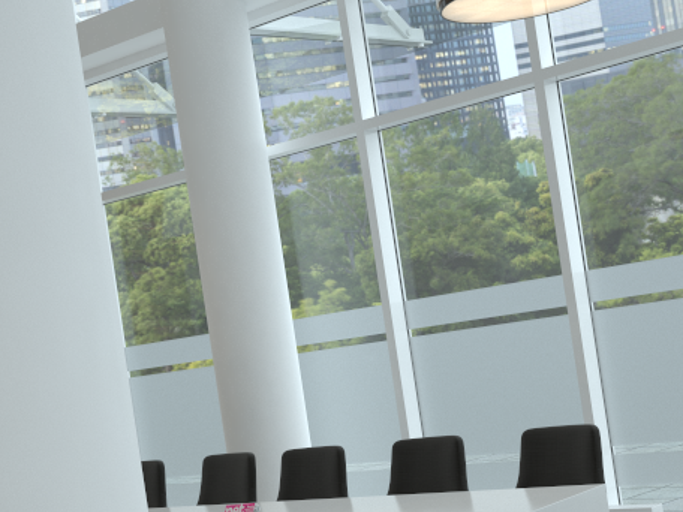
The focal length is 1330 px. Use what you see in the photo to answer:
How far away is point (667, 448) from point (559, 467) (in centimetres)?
235

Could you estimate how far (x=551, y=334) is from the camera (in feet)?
30.7

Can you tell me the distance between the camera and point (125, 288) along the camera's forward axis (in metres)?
12.0

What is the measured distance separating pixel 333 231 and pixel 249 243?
80 centimetres

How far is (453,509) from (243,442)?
427 cm

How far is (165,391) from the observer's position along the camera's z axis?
38.7 ft

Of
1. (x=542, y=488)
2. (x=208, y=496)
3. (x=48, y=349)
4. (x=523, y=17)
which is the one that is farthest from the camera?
(x=208, y=496)

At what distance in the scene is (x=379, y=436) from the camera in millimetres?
10368

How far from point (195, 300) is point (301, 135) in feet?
6.01

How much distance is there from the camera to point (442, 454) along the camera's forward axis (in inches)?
284

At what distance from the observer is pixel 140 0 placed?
11.0 metres

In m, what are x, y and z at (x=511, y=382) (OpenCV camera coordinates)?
(1.23, 0.92, 9.58)

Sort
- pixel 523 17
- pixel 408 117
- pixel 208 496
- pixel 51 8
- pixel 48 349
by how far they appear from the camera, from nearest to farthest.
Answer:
1. pixel 48 349
2. pixel 51 8
3. pixel 523 17
4. pixel 208 496
5. pixel 408 117

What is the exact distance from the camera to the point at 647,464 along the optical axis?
8.91 metres

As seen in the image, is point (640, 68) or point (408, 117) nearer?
point (640, 68)

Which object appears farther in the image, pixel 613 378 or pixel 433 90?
pixel 433 90

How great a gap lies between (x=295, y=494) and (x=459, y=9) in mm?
2993

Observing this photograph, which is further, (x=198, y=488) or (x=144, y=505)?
(x=198, y=488)

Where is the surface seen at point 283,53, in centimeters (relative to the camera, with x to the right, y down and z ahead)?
(-46, -163, 1081)

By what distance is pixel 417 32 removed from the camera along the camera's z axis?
9990 mm

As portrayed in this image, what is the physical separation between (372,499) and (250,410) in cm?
335

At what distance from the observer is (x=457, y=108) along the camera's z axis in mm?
9780

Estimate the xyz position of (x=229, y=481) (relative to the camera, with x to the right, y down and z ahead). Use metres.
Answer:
(-0.70, 1.41, 8.23)
